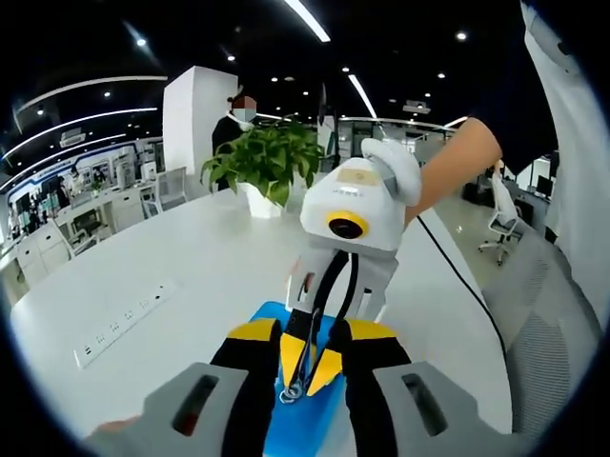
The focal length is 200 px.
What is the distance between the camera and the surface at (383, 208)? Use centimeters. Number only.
11.3

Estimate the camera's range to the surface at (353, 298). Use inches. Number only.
5.8

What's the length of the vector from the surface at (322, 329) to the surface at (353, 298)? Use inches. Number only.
3.9

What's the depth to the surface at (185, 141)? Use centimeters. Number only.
248.5

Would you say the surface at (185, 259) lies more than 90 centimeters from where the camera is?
no

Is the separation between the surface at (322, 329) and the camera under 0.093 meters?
no

